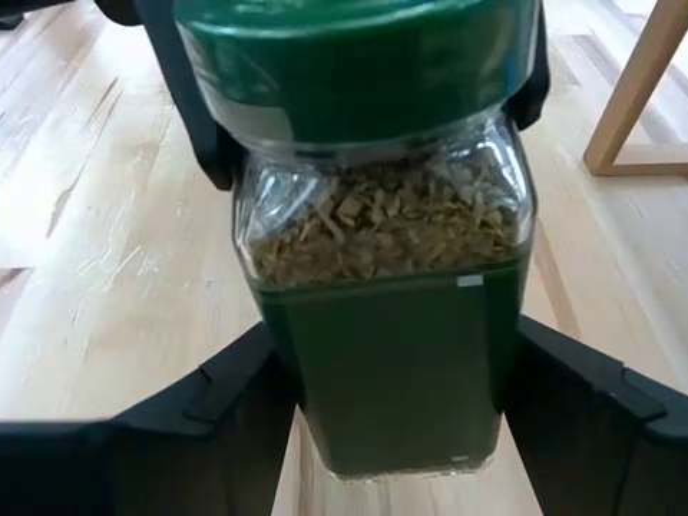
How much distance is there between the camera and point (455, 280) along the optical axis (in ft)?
0.23

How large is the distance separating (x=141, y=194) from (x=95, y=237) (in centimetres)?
3.7

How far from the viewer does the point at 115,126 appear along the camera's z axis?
315 mm

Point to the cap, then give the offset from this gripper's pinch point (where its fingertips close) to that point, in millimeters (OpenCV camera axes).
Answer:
(354, 59), offset (-12, -40, -58)

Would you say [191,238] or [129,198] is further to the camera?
[129,198]

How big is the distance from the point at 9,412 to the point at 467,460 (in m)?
0.19

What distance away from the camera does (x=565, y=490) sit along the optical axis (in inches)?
2.93

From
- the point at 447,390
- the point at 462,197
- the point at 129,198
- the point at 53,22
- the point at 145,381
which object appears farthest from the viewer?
the point at 53,22

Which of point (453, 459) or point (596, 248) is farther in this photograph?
point (596, 248)

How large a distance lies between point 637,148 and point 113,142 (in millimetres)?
335

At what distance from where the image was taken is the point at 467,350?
78 mm

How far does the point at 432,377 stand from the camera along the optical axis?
0.08 m

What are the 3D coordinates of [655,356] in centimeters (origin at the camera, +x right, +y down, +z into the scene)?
(13.8, 4.3, 20.1)

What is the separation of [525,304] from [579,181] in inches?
4.12

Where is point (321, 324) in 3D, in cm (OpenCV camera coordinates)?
(-0.4, 1.1, 7.4)

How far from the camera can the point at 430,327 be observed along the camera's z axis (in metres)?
0.07

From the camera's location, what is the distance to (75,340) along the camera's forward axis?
0.697 feet

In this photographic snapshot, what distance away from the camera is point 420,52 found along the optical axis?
0.167ft
